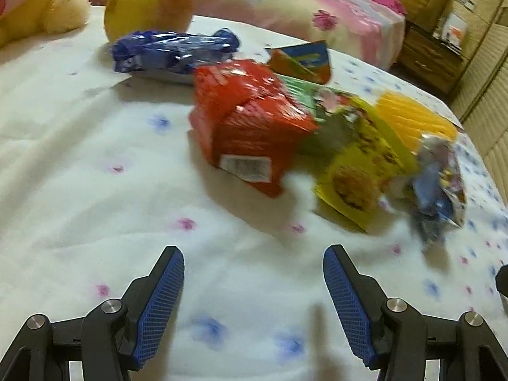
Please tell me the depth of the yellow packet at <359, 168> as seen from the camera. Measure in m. ~0.156m
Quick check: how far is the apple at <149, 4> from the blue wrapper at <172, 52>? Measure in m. ~0.071m
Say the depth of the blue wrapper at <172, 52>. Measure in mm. ~189mm
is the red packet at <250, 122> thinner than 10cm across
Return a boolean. true
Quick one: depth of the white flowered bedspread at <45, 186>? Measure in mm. ~131mm
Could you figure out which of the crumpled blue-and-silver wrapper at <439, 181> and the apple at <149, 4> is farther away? the apple
